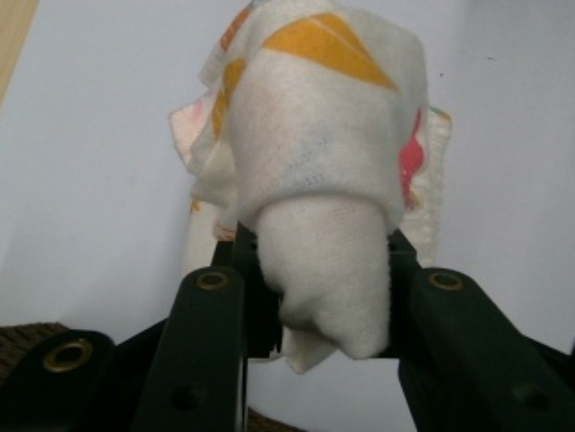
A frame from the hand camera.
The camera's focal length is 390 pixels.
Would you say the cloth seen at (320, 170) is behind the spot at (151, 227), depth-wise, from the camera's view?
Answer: no
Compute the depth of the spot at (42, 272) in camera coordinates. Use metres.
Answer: 0.29 m
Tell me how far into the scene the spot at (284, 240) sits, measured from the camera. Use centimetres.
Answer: 8 cm
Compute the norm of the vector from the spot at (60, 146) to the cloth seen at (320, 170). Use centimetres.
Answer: 31 cm
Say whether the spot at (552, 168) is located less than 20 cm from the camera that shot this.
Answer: no
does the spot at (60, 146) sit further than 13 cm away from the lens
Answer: yes
